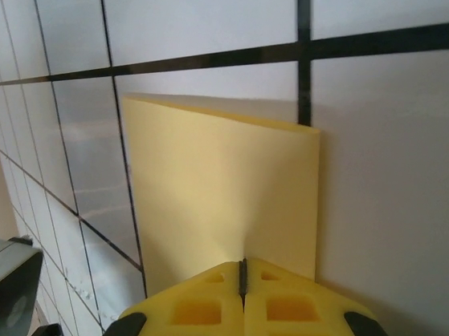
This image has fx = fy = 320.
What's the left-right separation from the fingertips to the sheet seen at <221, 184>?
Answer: Compared with the fingertips, the sheet seen at <221, 184> sits off to the side by 0.6 cm left.
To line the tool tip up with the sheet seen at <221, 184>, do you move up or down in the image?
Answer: As shown by the wrist cam, the gripper reaches the sheet seen at <221, 184> in aim by moving up.
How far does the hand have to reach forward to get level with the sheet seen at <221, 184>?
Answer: Only counting the approach direction, the sheet seen at <221, 184> is forward of the fingertip plane by 1.4 cm.
